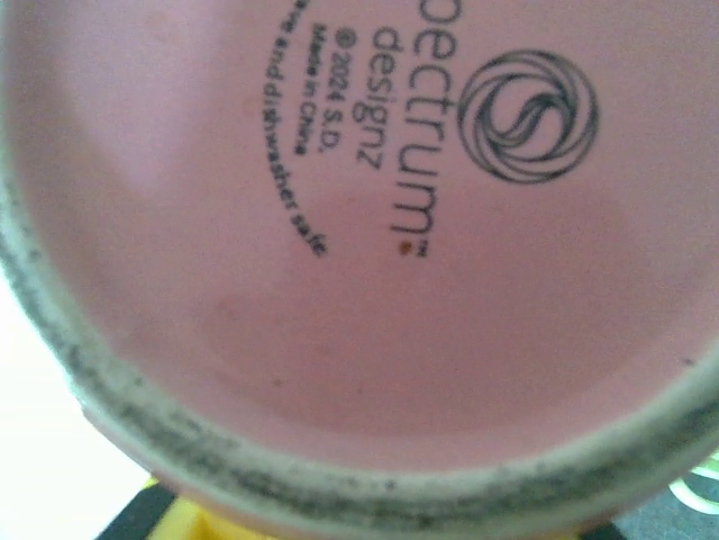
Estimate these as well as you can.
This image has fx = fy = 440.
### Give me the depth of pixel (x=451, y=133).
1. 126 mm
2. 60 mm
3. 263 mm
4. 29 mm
2

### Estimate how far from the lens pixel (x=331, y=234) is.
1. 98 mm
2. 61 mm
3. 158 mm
2

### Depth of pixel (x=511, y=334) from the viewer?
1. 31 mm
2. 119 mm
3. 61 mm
3

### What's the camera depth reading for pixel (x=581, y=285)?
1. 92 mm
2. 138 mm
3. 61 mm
3

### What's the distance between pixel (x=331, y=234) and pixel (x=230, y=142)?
19 mm

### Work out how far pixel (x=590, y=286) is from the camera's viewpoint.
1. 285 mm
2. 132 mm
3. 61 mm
3

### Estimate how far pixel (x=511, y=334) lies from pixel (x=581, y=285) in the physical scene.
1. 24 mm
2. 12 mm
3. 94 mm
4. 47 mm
2

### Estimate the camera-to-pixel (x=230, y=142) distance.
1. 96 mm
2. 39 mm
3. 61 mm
3

